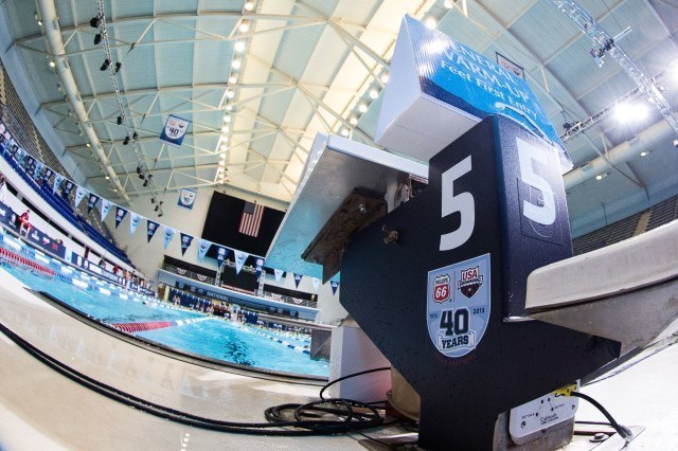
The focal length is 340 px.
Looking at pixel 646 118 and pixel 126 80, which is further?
pixel 126 80

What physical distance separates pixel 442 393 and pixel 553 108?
11.9 m

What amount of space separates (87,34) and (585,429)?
14.4 meters

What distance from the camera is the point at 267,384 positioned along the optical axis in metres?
2.12

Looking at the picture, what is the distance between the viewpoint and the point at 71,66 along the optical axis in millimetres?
11594

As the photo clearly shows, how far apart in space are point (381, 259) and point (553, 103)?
11174 mm

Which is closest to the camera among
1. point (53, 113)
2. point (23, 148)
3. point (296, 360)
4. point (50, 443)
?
point (50, 443)

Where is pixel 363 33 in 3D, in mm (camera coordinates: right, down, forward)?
(782, -6041, 10641)

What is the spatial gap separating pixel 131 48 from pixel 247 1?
376 cm

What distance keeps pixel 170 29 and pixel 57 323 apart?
11.4 meters

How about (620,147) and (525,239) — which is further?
(620,147)

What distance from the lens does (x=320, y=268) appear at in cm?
283

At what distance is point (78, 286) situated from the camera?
30.2ft

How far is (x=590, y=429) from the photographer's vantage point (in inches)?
42.1

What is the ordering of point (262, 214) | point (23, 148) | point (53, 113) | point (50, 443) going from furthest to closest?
point (262, 214) > point (53, 113) > point (23, 148) > point (50, 443)

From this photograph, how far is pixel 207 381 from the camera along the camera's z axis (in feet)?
5.91

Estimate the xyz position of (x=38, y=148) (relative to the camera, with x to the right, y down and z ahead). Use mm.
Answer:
(-11210, -2867, 12641)

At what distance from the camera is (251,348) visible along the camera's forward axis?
7418 mm

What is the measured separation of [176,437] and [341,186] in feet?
3.86

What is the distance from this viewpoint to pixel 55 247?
1169 cm

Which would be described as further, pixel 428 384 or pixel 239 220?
pixel 239 220

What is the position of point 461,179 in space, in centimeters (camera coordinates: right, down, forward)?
(41, -15, 113)

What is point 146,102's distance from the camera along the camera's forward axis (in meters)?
13.6
